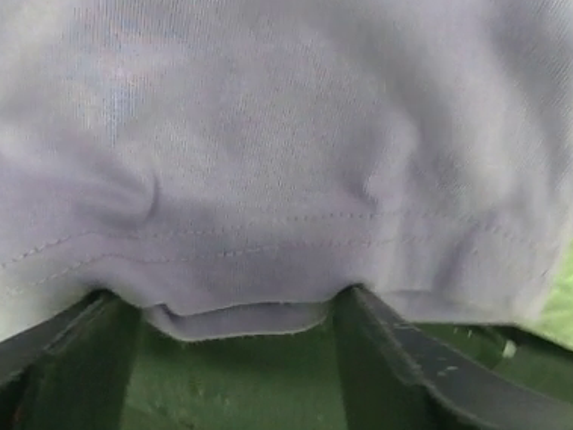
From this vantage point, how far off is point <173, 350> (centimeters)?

Approx. 16.2 cm

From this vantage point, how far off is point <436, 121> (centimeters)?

Approx. 13.1 cm

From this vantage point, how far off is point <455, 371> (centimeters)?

Approx. 8.7 cm

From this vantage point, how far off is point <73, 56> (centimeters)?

Approx. 11.9 cm

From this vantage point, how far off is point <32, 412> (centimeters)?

Approx. 7.9 cm

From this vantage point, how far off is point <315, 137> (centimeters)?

Approx. 13.2 cm

